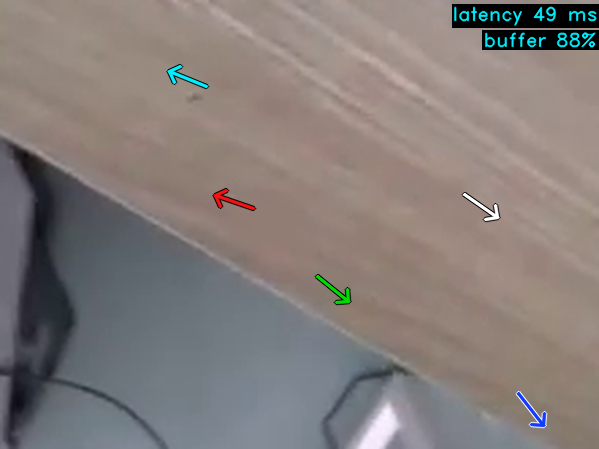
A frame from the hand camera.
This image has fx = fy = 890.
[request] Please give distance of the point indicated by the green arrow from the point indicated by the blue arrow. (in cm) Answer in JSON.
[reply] {"value_cm": 8.7}
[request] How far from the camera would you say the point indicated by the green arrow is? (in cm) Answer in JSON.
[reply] {"value_cm": 30.2}
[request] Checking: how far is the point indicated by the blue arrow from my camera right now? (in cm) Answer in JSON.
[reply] {"value_cm": 32.1}
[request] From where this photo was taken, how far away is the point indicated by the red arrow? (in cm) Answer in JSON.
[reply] {"value_cm": 29.0}
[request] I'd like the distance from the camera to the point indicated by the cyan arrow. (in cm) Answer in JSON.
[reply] {"value_cm": 27.8}
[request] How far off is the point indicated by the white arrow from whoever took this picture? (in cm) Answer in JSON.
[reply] {"value_cm": 30.3}
